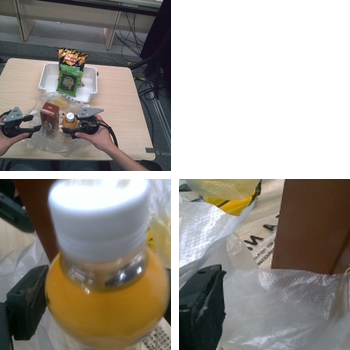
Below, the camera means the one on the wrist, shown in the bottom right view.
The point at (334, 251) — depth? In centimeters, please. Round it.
11 centimeters from the camera.
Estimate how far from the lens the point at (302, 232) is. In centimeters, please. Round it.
I'd estimate 13 centimeters.
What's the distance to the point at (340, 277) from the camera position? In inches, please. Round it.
Maybe 4 inches.
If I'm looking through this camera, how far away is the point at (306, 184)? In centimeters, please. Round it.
The camera is 11 centimeters from the point at (306, 184).
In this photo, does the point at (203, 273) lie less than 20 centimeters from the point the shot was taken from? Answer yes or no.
yes
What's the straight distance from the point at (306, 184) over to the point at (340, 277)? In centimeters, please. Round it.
approx 4 centimeters
